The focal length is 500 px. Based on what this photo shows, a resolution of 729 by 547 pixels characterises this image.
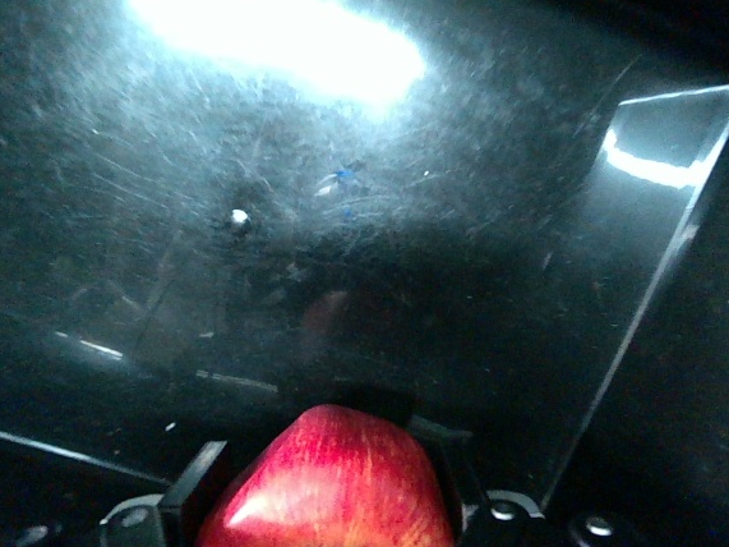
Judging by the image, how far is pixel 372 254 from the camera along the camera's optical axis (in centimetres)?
17.5

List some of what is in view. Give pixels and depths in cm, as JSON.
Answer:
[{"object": "apple", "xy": [326, 491], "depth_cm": 11.7}]

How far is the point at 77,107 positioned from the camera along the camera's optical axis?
160mm

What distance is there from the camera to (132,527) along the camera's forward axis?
0.107 metres

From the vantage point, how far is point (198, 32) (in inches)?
6.10

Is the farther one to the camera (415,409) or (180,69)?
(415,409)

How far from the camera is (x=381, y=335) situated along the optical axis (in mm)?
183

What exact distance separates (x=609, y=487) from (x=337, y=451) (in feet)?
0.345

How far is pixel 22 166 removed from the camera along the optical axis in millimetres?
165

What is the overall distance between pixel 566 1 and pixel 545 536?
0.497 feet

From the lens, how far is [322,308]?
7.05 inches

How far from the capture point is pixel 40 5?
0.500 ft

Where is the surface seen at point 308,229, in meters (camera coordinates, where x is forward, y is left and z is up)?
(0.172, 0.019, 0.015)

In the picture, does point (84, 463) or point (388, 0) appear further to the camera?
point (84, 463)

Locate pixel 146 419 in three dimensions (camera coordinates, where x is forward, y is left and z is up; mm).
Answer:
(187, 83, -56)

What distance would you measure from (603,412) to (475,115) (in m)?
0.119

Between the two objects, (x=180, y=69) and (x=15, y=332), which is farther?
(x=15, y=332)

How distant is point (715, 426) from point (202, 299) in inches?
6.45
